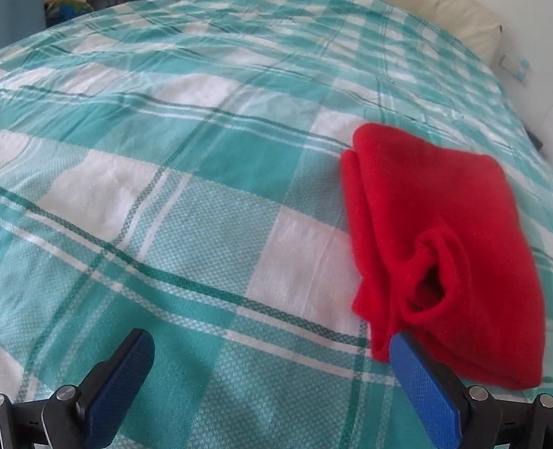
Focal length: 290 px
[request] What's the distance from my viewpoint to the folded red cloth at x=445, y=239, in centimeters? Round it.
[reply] That's 15 cm.
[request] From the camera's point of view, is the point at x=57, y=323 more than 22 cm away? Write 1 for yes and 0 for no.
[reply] 0
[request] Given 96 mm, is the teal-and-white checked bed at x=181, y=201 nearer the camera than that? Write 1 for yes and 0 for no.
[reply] 0
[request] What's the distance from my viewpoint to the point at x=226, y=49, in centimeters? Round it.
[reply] It's 42 cm away.
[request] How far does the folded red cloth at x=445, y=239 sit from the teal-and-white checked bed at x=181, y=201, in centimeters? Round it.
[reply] About 17 cm.
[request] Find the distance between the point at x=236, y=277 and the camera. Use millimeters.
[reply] Close to 166 mm.
